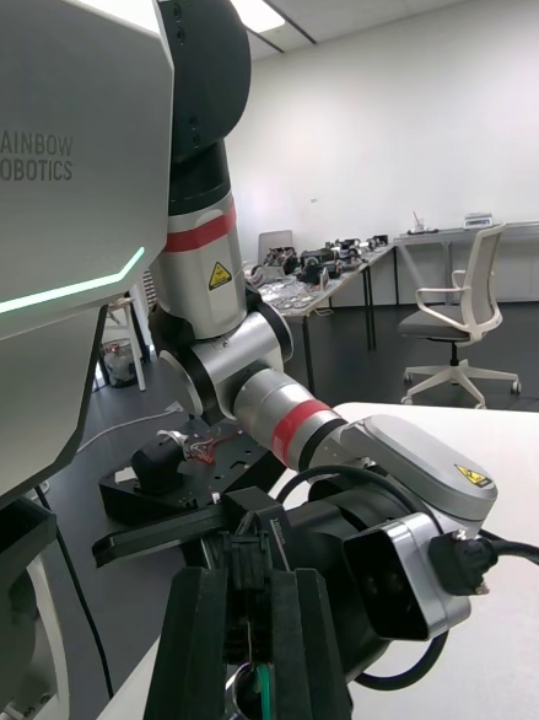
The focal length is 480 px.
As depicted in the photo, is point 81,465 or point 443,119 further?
point 443,119

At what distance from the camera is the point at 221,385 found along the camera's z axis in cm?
46.9

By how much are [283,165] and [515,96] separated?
6.950 feet

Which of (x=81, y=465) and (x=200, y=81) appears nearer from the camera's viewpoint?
(x=200, y=81)

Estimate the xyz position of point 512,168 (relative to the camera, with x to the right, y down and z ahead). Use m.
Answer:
(2.056, -1.618, 4.078)

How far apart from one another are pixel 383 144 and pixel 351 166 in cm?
34.7

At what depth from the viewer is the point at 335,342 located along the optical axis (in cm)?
410.3

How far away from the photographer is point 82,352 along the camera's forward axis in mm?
251

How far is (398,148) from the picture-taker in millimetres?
4399

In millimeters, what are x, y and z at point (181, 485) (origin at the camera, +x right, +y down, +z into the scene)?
(-348, 495, 1897)

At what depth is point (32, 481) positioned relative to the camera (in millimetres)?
253

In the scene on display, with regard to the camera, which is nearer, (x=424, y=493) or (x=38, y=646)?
(x=424, y=493)

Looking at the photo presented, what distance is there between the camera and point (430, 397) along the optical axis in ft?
9.507

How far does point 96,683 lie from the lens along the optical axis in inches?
53.50

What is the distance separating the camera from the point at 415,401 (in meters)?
2.891

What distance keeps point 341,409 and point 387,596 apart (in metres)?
0.931

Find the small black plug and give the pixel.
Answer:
[247, 557]

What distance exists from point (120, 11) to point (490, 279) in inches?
106.34
